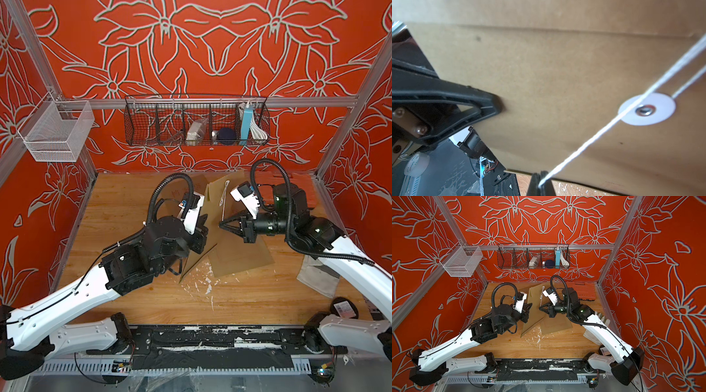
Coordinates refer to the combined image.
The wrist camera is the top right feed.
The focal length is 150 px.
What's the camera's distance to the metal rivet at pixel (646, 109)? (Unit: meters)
0.079m, roughly.
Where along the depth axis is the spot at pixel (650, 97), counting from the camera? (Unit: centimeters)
It's about 7.3cm away.
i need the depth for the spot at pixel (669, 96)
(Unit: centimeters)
Roughly 7.2cm from the viewpoint.
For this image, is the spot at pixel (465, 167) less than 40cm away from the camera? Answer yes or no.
no
